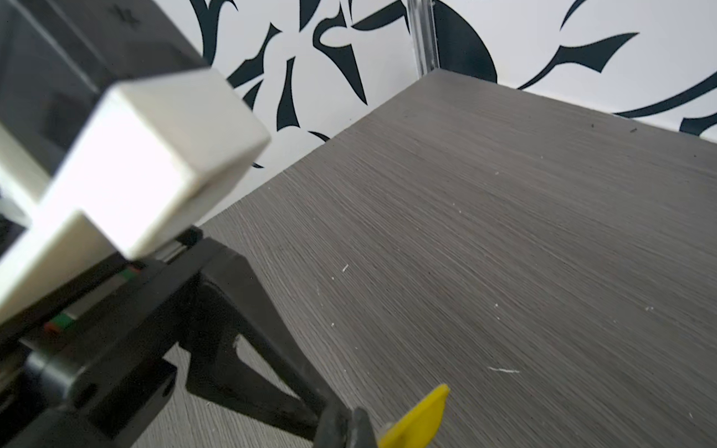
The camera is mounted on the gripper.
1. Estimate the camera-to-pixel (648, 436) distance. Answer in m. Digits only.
0.254
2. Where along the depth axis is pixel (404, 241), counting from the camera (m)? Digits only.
0.428
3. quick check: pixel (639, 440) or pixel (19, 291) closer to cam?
pixel (19, 291)
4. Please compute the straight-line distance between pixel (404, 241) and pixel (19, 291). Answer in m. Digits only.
0.366
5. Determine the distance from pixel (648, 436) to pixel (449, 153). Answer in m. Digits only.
0.347
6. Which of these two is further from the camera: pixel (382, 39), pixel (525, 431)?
pixel (382, 39)
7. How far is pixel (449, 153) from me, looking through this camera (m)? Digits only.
0.513
